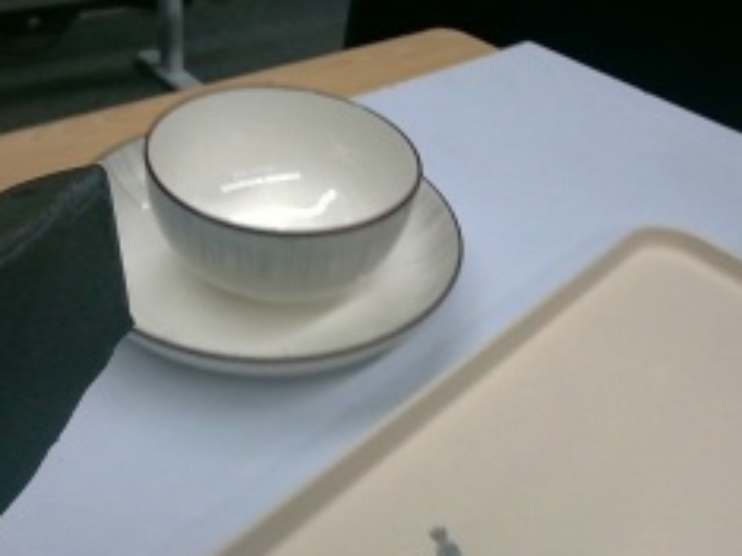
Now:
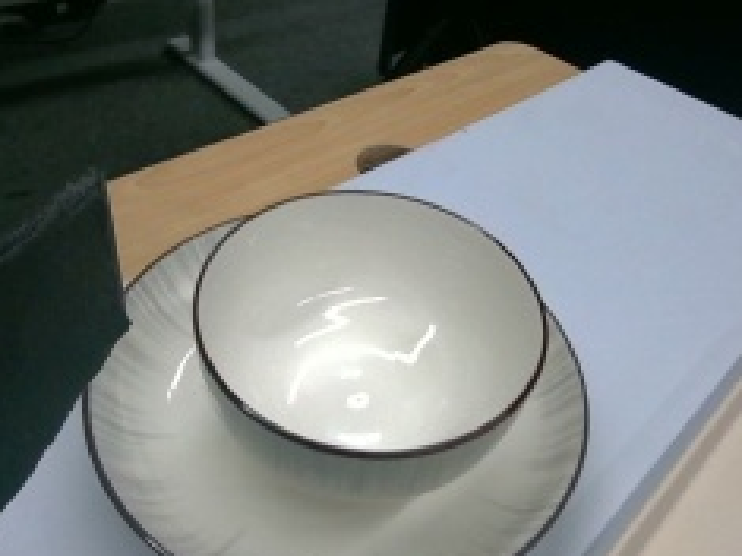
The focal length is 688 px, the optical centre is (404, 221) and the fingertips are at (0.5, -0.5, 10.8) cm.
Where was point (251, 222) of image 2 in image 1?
[189, 103]
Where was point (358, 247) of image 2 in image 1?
[279, 132]
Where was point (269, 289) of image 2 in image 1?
[206, 160]
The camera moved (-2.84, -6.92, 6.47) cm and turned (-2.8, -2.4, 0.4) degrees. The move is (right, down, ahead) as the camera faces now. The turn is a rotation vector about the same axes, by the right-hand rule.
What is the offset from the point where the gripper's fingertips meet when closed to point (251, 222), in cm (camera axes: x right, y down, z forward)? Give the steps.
In image 1: (189, 103)
Lens distortion: small
Without the rotation = (189, 103) rotated by (2.8, 2.4, -0.4) degrees = (217, 71)
Shift in y = 71 − 222 = -151 px
Pixels from centre = 71 − 221 = -150 px
Depth = (focal length × move down − pixels from centre × move ahead) ÷ shift = (688 × (-6.92) − (-150) × 6.47) ÷ (-151) = (-4760.96 − (-970.5)) ÷ (-151) = -3790.46 ÷ (-151) = 25.1 cm
Right of the camera = (x − centre x) × depth ÷ focal length = (251 − 404) × 25.1 ÷ 688 = -5.6 cm
Down from the camera = (y − centre y) × depth ÷ focal length = (222 − 221) × 25.1 ÷ 688 = 0.0 cm
Offset = (right, down, depth) − fingertips = (-5.6, 0.0, 25.1) − (0.5, -0.5, 10.8) = (-6.1, 0.5, 14.3) cm
Is that point where the fingertips would close? no
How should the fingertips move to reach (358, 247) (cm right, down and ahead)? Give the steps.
In image 1: (279, 132)
Lens distortion: small
Without the rotation = (279, 132) rotated by (2.8, 2.4, -0.4) degrees = (307, 99)
Shift in y = 99 − 247 = -148 px
Pixels from centre = 99 − 221 = -122 px
Depth = (focal length × move down − pixels from centre × move ahead) ÷ shift = (688 × (-6.92) − (-122) × 6.47) ÷ (-148) = (-4760.96 − (-789.34)) ÷ (-148) = -3971.62 ÷ (-148) = 26.8 cm
Right of the camera = (x − centre x) × depth ÷ focal length = (358 − 404) × 26.8 ÷ 688 = -1.8 cm
Down from the camera = (y − centre y) × depth ÷ focal length = (247 − 221) × 26.8 ÷ 688 = 1.0 cm
Offset = (right, down, depth) − fingertips = (-1.8, 1.0, 26.8) − (0.5, -0.5, 10.8) = (-2.3, 1.5, 16.0) cm
Is that point where the fingertips would close? no
